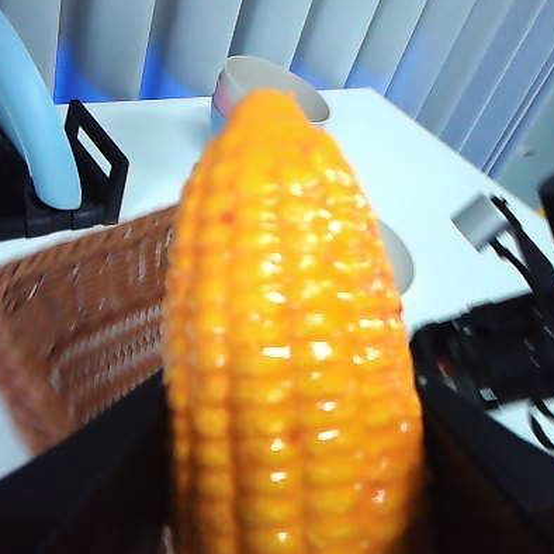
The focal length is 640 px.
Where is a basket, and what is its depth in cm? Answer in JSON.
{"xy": [76, 325], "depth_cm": 40.3}
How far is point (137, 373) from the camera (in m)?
0.449
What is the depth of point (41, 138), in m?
0.528
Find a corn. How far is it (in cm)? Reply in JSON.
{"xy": [290, 364], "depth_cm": 9.2}
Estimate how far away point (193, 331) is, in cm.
9.6
